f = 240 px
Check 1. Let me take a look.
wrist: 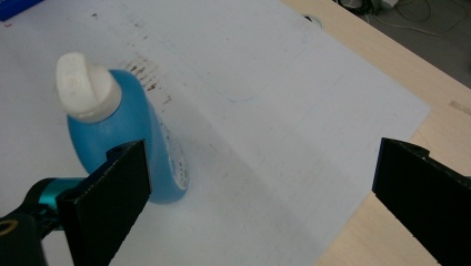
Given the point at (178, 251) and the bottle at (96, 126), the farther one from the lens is the point at (178, 251).
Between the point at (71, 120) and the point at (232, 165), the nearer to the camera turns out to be the point at (71, 120).
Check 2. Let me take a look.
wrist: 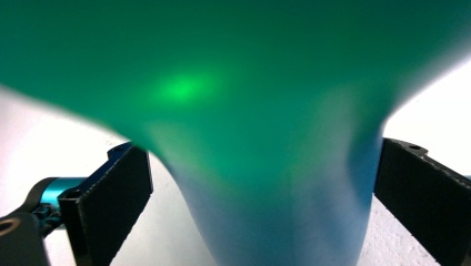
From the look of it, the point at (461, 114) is 17 cm from the camera.
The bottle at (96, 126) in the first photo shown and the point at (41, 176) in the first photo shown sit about 24 cm from each other.
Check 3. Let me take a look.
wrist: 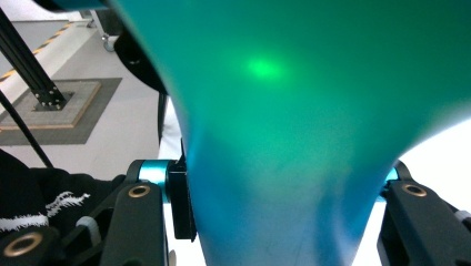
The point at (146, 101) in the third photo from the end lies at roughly 17 cm from the camera.
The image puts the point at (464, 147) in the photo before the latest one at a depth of 15 cm.
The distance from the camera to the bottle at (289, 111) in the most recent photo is 5 cm.
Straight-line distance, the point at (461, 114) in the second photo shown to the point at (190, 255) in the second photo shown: 21 cm.
